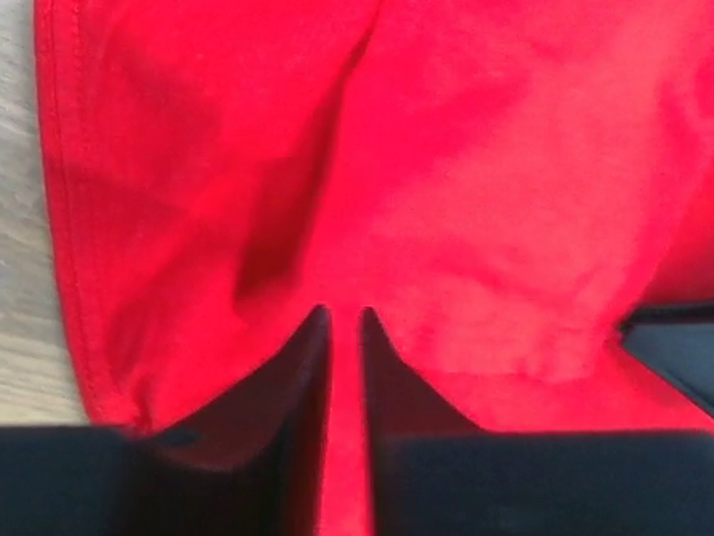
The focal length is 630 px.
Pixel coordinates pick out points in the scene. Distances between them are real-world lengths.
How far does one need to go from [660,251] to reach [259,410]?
9.20 inches

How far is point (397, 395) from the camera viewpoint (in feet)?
0.300

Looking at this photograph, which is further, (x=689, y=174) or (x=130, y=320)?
(x=689, y=174)

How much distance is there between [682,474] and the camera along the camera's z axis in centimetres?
3.2

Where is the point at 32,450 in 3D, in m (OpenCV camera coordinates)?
(-0.017, 0.010, 0.033)

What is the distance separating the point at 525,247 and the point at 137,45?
14.8 centimetres

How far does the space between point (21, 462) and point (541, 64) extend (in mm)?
212

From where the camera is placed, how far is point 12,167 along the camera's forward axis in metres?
0.161

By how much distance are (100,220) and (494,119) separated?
0.419 feet

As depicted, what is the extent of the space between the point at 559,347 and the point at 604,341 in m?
0.026

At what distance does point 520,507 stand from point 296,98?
16.4 cm

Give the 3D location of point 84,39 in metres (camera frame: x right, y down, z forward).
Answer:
(-0.068, -0.057, 0.155)

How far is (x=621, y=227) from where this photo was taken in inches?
9.88

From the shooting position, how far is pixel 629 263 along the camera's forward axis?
0.853ft

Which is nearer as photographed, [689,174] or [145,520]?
[145,520]

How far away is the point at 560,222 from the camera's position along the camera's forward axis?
236 mm

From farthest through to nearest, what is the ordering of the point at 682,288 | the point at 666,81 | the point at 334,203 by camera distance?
1. the point at 682,288
2. the point at 666,81
3. the point at 334,203

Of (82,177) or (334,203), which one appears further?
(334,203)

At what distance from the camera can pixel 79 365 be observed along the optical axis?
0.183 meters

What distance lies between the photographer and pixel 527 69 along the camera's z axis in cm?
21.0

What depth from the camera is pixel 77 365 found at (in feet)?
0.601

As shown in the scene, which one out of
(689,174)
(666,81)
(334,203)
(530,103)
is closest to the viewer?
(334,203)

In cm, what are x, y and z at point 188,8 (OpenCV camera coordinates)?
(-4.4, -6.8, 16.1)
